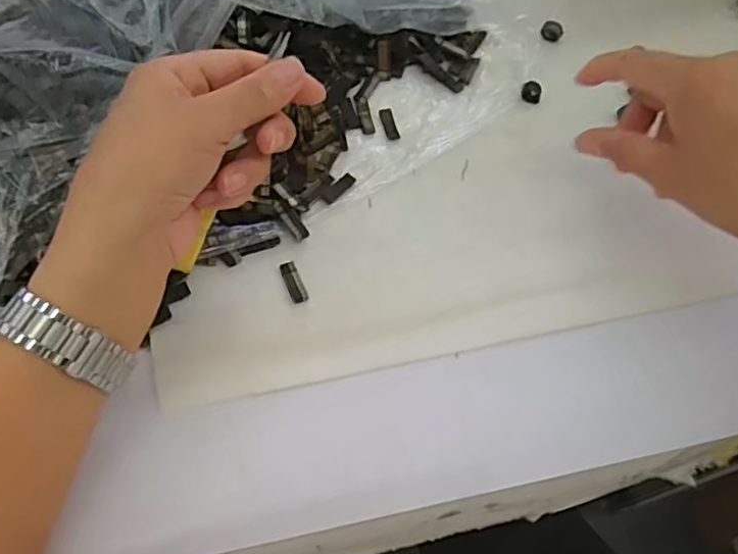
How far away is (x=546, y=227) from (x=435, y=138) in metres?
0.103

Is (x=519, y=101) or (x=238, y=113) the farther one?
(x=519, y=101)

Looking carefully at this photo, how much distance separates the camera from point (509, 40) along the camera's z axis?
1.629 feet

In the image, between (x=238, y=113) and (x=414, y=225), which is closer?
(x=238, y=113)

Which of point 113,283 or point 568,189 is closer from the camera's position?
point 113,283

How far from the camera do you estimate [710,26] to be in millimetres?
528

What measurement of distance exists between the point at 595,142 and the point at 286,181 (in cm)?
19.8

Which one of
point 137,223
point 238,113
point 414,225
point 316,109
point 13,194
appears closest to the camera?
point 137,223

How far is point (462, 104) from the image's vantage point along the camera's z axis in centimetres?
46.7

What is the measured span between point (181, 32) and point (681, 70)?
275 millimetres

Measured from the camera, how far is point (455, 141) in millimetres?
447

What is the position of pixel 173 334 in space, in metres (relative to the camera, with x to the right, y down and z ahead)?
(-0.112, 0.033, 0.349)

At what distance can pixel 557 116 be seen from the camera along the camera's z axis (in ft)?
1.498

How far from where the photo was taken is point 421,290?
377mm

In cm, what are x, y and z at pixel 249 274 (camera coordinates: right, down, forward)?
(-7.4, -0.1, 37.8)

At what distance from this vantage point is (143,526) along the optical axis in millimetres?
302

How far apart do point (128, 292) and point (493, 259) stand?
0.225m

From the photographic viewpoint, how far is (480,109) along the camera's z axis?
46.4 cm

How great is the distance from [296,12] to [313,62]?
3.6 cm

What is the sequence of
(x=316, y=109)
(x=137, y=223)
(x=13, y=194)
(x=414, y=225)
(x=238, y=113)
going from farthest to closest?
(x=316, y=109)
(x=414, y=225)
(x=13, y=194)
(x=238, y=113)
(x=137, y=223)

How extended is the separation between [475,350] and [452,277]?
1.93 inches

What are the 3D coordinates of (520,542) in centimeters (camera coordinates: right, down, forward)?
(13.6, 24.0, 56.4)

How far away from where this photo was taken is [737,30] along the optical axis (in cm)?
52.4
